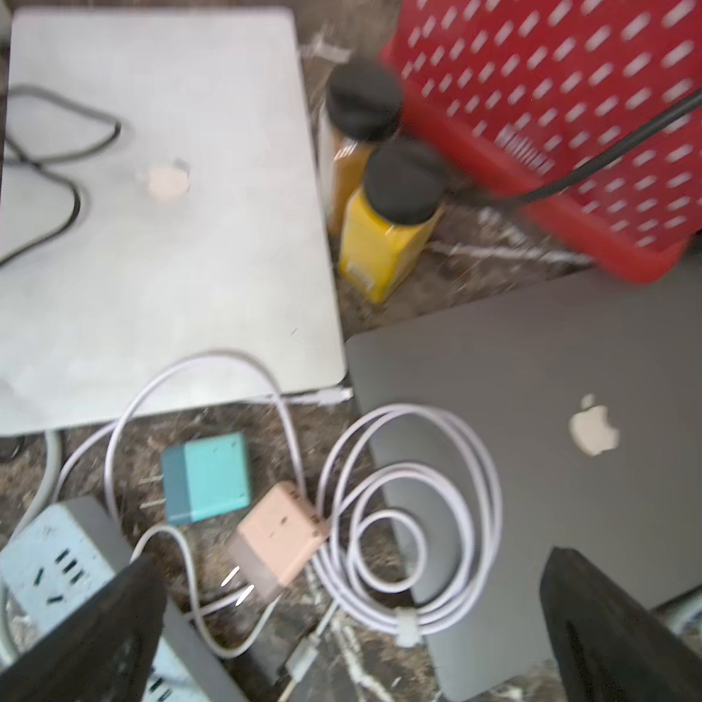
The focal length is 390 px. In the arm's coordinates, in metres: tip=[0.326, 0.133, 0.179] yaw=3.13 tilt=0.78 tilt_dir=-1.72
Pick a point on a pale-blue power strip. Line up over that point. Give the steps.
Pale-blue power strip: at (58, 558)
Spot straight below the gripper: (325, 521)
Offset right in the picture: about -0.137 m
Offset up in the picture: about -0.016 m
Picture right, in the arm's axes = (cos(yaw), sin(yaw)) = (cos(3.13), sin(3.13)) = (-1.000, 0.012)
Picture up, in the arm's axes = (-sin(yaw), cos(yaw)) = (-0.012, -1.000)
Move = offset right * picture right + offset up * picture up = -0.137 * (-1.000, 0.012) + (-0.016) * (-0.012, -1.000) = (0.137, 0.014) m
Target = tip + move = (0.326, 0.133) + (0.137, 0.014) = (0.463, 0.147) m
Distance to move = sqrt(0.137^2 + 0.014^2) = 0.138 m
Lined up before the move (within 0.02 m)? 0.138 >= 0.02, so no
